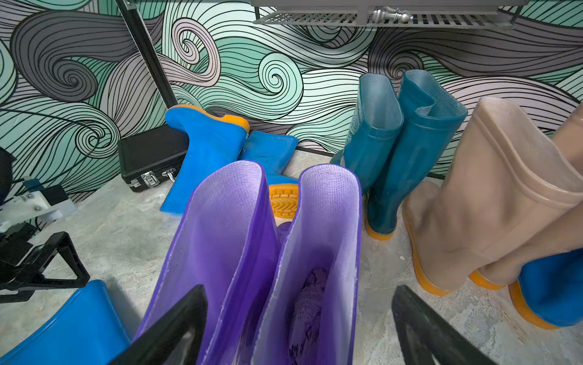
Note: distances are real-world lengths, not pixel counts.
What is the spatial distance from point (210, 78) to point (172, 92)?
0.203m

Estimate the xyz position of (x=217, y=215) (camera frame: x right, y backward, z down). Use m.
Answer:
(-0.071, -0.185, 0.030)

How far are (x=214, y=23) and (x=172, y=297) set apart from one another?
658 millimetres

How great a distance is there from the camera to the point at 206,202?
17.8 cm

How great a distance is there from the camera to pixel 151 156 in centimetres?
56.6

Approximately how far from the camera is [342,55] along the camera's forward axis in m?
0.500

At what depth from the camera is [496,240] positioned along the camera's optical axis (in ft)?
0.724

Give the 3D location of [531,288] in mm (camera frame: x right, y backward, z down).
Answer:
(372, -323, 160)

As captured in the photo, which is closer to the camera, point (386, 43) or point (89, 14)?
point (386, 43)

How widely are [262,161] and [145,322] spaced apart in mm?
465

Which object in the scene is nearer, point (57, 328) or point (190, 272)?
point (190, 272)

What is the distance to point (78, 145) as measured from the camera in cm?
56.4

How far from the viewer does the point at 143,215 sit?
1.638 feet

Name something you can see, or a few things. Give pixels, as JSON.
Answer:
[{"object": "crumpled stuffing", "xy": [310, 303]}]

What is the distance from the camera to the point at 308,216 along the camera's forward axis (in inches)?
7.60

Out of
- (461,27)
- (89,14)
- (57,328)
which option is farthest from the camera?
(89,14)

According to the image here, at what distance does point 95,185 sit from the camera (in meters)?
0.618

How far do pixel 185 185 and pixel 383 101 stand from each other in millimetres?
459
